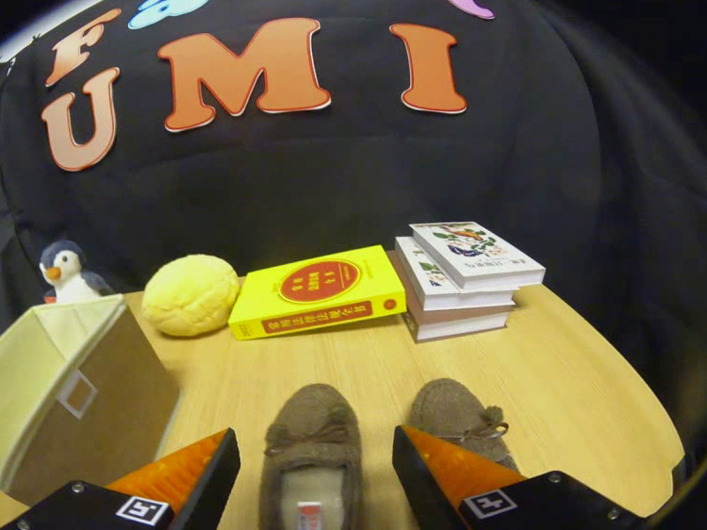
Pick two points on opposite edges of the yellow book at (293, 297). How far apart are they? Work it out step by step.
Real size ≈ 25.3 cm
Edges: (232, 310), (397, 277)
Size in the image = √((397 − 232)² + (310 − 277)²) = 168 px
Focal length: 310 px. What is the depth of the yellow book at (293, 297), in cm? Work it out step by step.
Distance from the camera = focal length × real size / size in the image = 310 × 25.3 / 168 = 46.7 cm
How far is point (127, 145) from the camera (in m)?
0.526
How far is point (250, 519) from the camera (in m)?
0.211
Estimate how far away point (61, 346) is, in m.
0.319
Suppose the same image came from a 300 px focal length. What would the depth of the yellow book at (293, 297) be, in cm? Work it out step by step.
Distance from the camera = focal length × real size / size in the image = 300 × 25.3 / 168 = 45.2 cm
